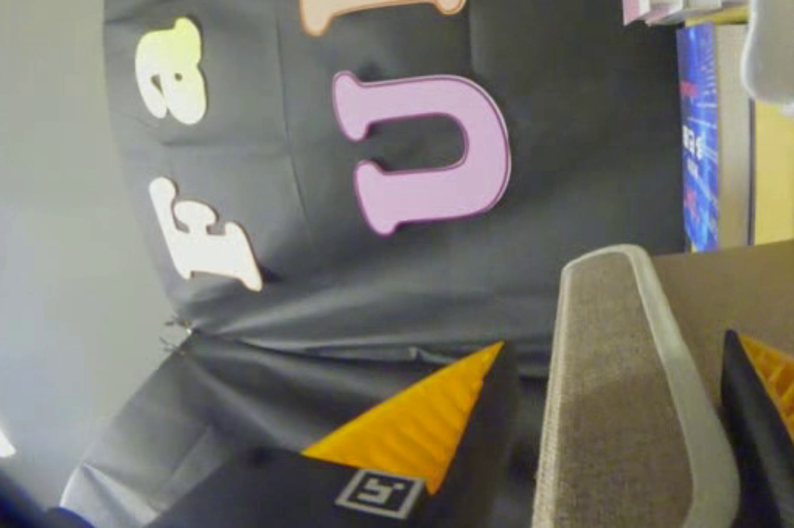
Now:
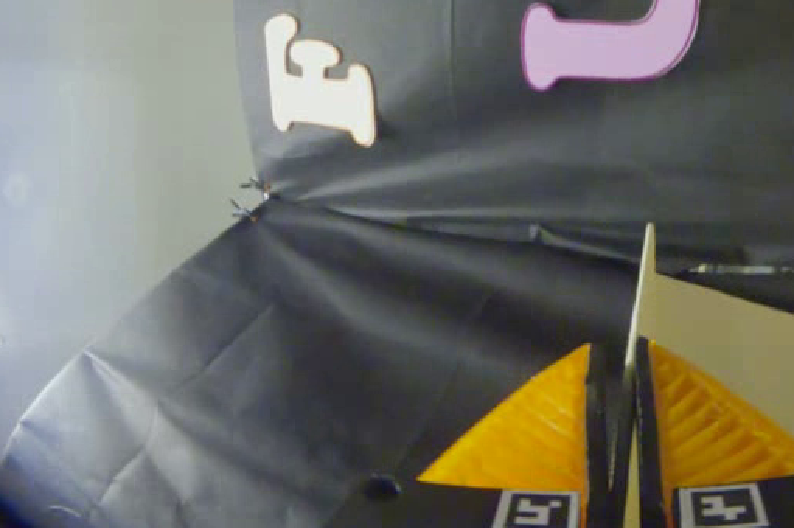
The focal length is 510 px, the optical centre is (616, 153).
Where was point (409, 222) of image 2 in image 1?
[309, 351]
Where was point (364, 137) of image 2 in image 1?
[253, 283]
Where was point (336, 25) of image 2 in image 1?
[205, 187]
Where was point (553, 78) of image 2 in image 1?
[394, 224]
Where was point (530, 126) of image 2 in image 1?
[390, 262]
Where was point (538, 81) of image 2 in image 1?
[382, 228]
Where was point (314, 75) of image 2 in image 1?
[199, 231]
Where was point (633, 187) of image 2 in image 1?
[487, 309]
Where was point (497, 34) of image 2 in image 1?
[338, 190]
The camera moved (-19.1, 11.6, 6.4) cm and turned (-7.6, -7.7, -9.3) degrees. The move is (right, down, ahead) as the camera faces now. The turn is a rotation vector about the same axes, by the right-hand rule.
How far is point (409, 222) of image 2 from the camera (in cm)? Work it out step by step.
In image 1: (309, 351)
Lens distortion: too large to triangulate
Depth by eye ≈ 100.3 cm
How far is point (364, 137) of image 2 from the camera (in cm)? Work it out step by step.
In image 1: (253, 283)
Lens distortion: too large to triangulate
Depth by eye ≈ 94.8 cm
